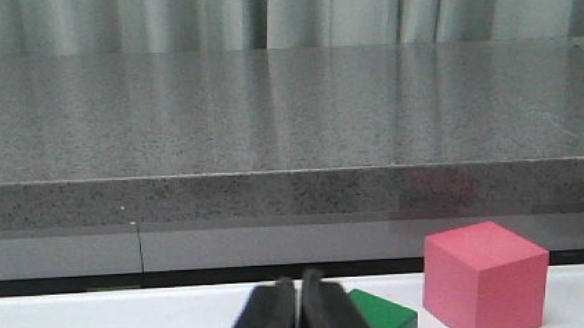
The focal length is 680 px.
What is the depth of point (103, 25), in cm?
113.1
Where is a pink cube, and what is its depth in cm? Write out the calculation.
Location: (483, 270)
Endpoints: (425, 281), (544, 285)
Size in the image = √((544 - 425)² + (285 - 281)²) = 119 px
Physical size ≈ 8.0 cm
Depth = focal length · physical size / size in the image = 680 · 8.0 / 119 = 45.7 cm
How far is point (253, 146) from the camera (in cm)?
59.2
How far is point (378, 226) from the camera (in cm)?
54.7
